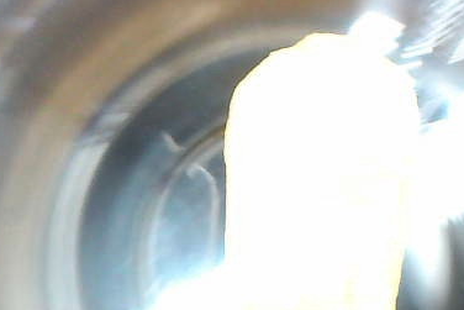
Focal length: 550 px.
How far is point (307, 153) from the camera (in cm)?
9.6
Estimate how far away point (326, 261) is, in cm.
9.9
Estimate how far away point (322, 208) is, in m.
0.10
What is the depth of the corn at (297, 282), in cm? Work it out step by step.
Actual size ≈ 3.2 cm
Edges: (230, 282), (399, 282)
Size in the image = 399 − 230 = 169 px
Distance from the camera = focal length × actual size ÷ size in the image = 550 × 3.2 ÷ 169 = 10.4 cm
